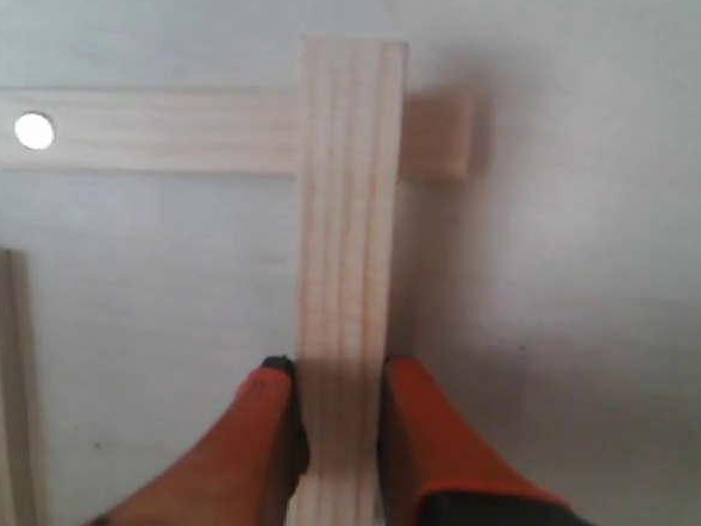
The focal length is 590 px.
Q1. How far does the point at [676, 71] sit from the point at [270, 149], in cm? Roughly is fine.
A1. 8 cm

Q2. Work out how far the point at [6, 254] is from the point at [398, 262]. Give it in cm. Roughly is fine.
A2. 9 cm

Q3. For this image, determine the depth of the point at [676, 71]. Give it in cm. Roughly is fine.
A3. 11 cm

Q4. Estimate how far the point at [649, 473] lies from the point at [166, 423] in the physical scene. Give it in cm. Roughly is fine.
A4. 11 cm

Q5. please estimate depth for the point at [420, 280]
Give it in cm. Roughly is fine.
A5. 12 cm

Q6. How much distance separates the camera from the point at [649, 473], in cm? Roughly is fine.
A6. 13 cm

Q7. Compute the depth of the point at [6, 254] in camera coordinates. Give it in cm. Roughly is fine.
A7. 13 cm

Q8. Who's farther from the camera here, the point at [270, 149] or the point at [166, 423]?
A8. The point at [166, 423]

